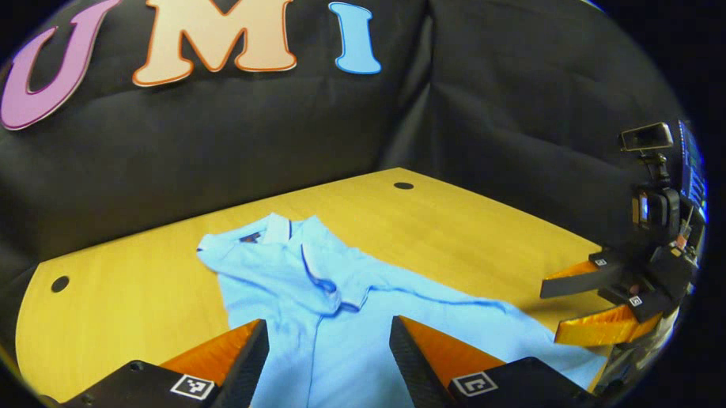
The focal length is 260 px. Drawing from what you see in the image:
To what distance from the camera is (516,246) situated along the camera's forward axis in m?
0.392

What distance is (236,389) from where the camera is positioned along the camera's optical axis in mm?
64

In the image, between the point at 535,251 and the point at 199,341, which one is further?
the point at 535,251

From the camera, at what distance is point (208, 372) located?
6.6cm

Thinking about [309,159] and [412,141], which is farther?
[412,141]

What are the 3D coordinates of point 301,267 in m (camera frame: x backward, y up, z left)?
(-0.326, -0.098, 0.082)

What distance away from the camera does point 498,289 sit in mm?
293

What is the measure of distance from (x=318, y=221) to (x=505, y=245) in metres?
0.344

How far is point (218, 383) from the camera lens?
0.060 meters

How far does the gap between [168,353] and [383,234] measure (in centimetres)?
37.4

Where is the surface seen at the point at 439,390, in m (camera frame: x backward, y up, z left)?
(-0.065, -0.075, -0.032)

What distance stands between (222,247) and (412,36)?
850 millimetres

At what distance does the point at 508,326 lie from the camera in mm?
219

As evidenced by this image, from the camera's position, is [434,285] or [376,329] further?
[434,285]

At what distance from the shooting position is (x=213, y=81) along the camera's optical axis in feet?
1.240

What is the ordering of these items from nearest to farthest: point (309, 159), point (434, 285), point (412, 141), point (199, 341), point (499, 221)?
point (199, 341) → point (434, 285) → point (499, 221) → point (309, 159) → point (412, 141)

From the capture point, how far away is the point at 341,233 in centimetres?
42.5

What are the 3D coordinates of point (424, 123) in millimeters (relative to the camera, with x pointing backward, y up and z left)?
(-839, 321, -222)

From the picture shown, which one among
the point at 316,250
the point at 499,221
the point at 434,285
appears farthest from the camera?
the point at 499,221

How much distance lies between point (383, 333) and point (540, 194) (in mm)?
725

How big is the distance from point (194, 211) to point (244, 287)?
30.2cm

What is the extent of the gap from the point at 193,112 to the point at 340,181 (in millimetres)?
413

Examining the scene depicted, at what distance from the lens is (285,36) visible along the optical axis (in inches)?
16.75
